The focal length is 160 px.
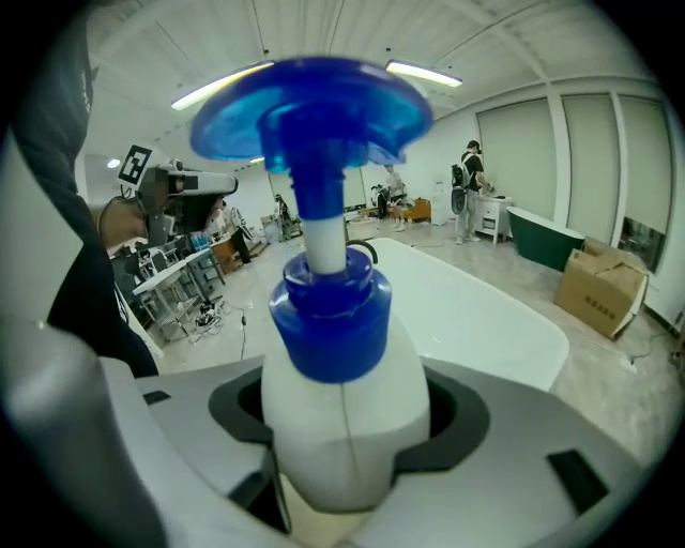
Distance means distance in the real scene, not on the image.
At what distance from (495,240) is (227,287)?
15.808 ft

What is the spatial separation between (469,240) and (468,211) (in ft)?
1.714

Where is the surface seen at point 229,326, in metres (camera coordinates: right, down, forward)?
(-1.324, 0.581, 1.549)

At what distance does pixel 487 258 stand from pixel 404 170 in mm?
4122

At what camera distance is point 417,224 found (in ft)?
13.283

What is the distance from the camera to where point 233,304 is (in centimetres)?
197.9

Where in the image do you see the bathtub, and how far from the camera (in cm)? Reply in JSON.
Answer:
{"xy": [482, 310], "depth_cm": 62.5}

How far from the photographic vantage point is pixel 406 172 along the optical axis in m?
4.442

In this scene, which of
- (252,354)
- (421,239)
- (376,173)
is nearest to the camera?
(252,354)

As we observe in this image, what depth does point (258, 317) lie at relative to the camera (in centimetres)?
165.0

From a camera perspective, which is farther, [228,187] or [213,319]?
[213,319]

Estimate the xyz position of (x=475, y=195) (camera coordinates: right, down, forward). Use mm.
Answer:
(2196, -1371, 2156)

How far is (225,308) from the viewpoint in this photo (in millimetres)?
1916

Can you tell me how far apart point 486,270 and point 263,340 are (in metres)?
2.573

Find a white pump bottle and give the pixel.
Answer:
(340, 412)

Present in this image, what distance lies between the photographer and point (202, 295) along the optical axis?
6.388 ft

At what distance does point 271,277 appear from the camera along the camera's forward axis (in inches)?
100.87

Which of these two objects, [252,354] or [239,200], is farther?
[239,200]

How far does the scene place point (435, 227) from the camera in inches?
139.77
